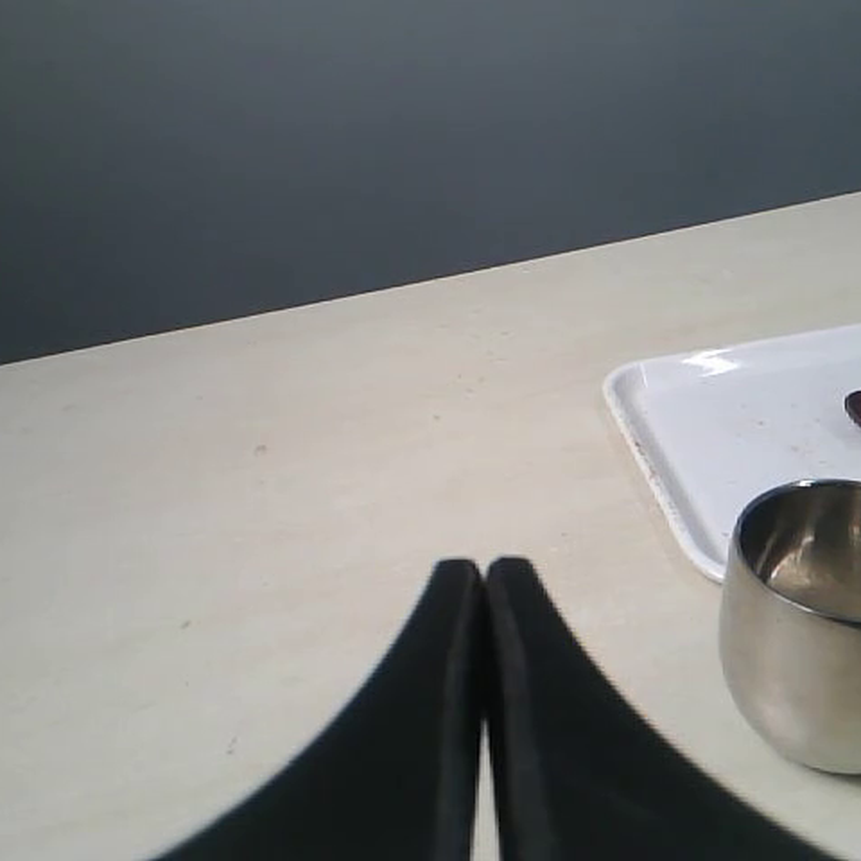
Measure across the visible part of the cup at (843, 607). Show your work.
Actual span ≈ 10.4 cm
Edge pixels: (827, 771), (856, 482)
Span in pixels = √((856 - 827)² + (771 - 482)²) = 290 px
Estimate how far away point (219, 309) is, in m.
0.915
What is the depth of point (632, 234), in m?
0.962
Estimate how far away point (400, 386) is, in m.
0.580
